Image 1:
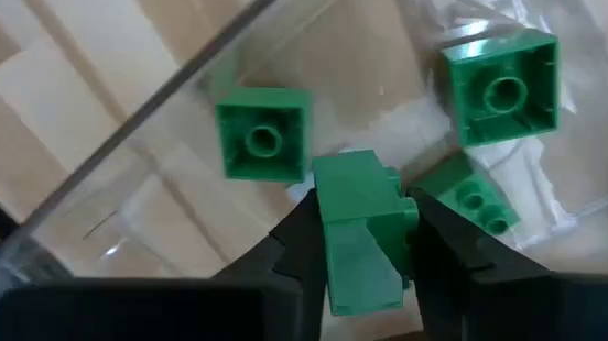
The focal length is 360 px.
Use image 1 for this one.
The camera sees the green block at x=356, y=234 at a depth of 85 millimeters.
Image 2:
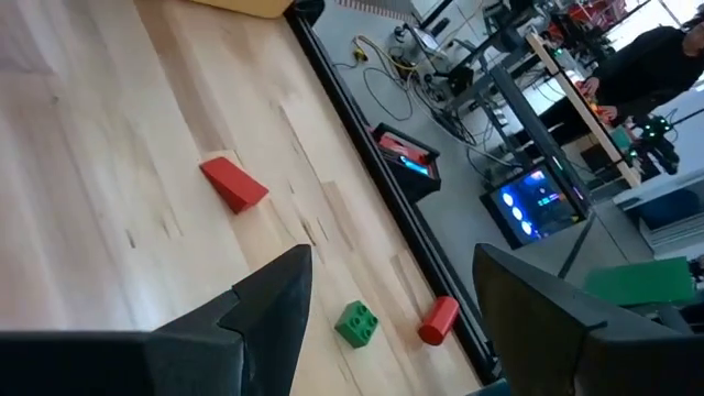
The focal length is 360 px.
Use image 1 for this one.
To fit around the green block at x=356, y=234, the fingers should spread 22 millimeters.
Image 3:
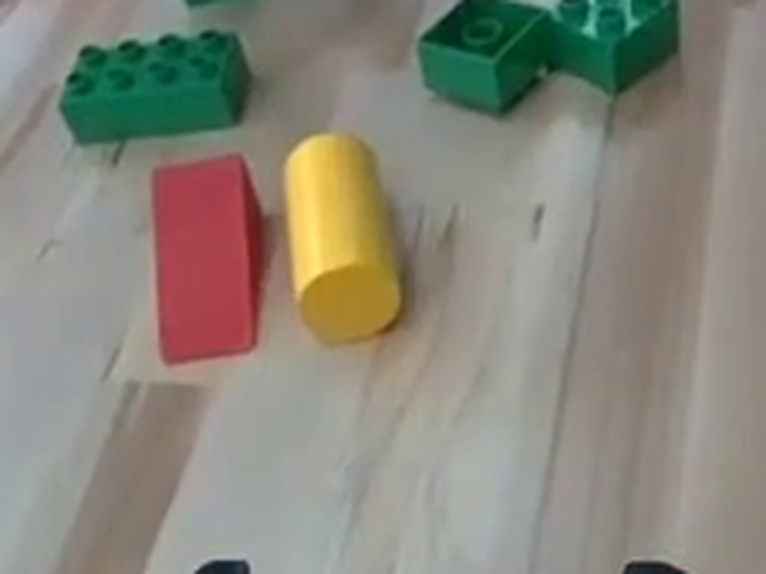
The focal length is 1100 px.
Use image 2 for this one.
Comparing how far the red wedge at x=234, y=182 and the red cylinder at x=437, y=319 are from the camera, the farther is the red cylinder.
